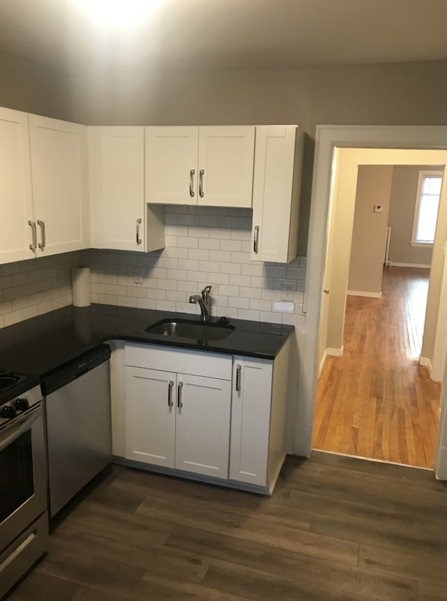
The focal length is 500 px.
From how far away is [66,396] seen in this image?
266 cm

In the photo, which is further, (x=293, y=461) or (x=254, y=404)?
(x=293, y=461)

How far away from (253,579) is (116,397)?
4.47 ft

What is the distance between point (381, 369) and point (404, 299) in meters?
4.09

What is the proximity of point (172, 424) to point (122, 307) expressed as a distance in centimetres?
106

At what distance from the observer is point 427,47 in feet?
8.59

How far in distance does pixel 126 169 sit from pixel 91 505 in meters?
2.08

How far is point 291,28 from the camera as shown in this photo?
241cm

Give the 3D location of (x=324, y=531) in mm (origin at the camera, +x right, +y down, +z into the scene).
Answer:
(563, 1289, 2770)

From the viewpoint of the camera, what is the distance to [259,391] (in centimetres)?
290

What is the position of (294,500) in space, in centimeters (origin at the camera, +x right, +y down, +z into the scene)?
(43, 122, 304)

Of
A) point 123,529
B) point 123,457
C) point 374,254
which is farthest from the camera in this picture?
point 374,254

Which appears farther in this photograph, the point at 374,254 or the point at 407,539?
the point at 374,254

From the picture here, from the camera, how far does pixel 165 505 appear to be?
9.64 feet

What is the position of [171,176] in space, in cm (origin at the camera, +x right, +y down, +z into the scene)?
(-33, -78, 313)

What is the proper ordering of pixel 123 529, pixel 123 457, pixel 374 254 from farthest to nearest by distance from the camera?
pixel 374 254 > pixel 123 457 > pixel 123 529

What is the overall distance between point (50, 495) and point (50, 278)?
1522 mm

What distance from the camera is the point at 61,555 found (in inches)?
99.3

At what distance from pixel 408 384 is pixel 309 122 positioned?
3015mm

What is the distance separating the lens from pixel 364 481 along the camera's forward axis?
10.7 feet

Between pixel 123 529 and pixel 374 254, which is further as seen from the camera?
pixel 374 254

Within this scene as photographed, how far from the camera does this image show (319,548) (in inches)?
104

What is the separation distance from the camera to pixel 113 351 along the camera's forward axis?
3.14 meters
